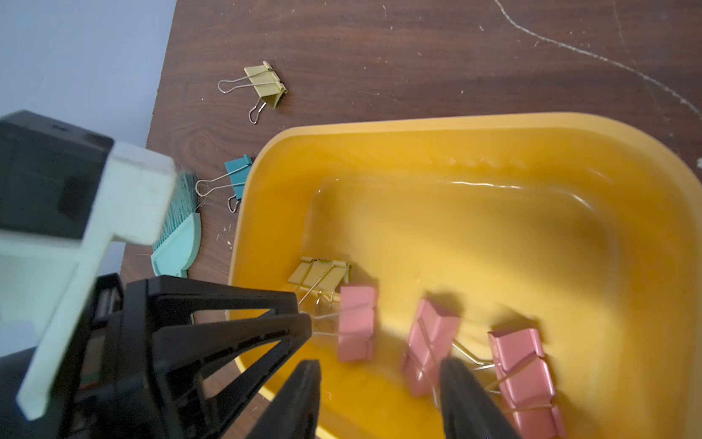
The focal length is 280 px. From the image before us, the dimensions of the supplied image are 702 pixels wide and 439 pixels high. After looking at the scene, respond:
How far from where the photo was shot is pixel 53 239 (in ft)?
0.313

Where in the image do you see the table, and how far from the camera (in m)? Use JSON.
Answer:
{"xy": [431, 26], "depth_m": 0.222}

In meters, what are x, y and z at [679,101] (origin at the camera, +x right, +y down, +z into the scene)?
(0.170, -0.057, 0.137)

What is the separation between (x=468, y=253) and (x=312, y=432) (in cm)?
13.8

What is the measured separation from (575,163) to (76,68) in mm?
647

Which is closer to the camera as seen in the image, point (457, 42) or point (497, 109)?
point (497, 109)

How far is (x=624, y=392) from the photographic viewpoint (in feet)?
0.410

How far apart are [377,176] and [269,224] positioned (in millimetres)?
96

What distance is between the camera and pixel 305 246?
0.264m

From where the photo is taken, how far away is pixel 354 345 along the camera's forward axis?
0.214 metres

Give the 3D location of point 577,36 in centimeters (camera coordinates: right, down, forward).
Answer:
(13.9, -10.4, 16.5)

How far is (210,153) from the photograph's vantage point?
0.385 m

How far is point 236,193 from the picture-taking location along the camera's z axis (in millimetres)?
335

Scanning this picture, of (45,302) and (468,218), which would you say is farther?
(468,218)

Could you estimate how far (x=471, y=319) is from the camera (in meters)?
0.179

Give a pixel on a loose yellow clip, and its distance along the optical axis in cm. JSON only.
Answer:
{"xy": [266, 82], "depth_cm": 31.7}

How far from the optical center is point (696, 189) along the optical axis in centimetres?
8.6

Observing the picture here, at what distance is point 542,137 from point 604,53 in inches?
3.66

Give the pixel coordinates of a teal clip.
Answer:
[239, 174]

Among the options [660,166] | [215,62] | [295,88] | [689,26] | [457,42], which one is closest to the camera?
[660,166]
